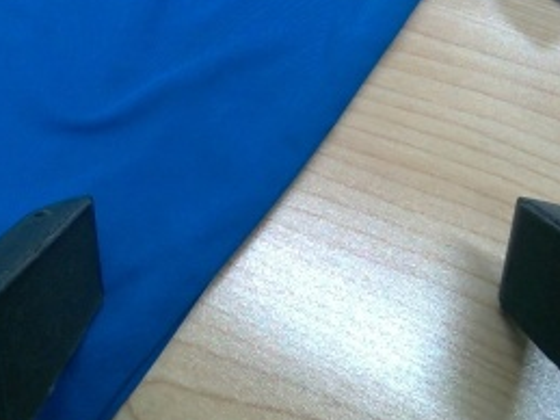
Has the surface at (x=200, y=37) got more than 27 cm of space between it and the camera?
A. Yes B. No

B.

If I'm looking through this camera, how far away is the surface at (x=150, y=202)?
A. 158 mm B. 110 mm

B.

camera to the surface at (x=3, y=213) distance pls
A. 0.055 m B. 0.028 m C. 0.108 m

C.

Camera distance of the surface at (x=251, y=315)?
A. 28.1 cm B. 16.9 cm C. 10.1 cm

C.

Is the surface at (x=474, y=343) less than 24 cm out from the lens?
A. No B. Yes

B.

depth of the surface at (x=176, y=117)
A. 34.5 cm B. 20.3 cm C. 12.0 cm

C.

